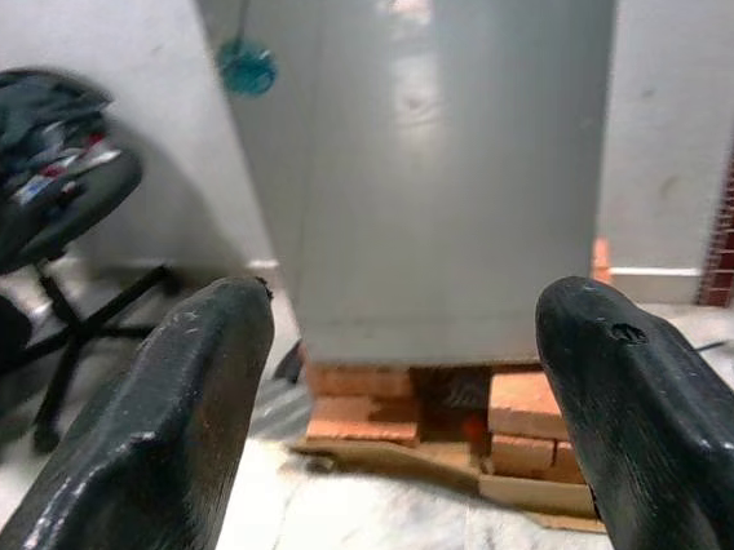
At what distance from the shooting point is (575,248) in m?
0.684

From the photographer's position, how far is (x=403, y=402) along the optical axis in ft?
3.207

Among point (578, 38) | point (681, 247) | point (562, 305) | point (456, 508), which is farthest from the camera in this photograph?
point (681, 247)

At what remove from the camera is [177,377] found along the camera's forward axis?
0.065 meters

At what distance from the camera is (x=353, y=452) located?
93.6 cm

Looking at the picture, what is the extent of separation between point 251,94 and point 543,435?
640mm

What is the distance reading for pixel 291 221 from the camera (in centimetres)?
72.3

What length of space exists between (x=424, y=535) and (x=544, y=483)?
0.211 meters

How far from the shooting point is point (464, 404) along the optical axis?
3.298 ft

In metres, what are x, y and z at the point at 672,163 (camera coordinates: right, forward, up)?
(0.592, 0.988, 0.217)

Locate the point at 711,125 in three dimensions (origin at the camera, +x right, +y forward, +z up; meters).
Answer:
(0.631, 0.933, 0.274)

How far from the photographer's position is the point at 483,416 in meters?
0.977

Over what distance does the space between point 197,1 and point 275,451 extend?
2.587 feet

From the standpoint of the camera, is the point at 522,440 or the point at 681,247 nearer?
the point at 522,440

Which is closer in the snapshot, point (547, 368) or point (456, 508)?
point (547, 368)

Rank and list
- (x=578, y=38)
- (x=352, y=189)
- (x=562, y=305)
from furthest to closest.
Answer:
(x=352, y=189) → (x=578, y=38) → (x=562, y=305)

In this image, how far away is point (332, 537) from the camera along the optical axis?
0.861 metres

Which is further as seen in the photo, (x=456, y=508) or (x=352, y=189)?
(x=456, y=508)

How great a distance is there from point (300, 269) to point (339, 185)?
158 mm

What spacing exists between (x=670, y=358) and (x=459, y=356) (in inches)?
30.63

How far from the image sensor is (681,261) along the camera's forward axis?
1103 millimetres

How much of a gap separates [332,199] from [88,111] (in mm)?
762

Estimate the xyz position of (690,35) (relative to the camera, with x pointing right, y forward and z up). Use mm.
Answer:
(550, 864, 407)
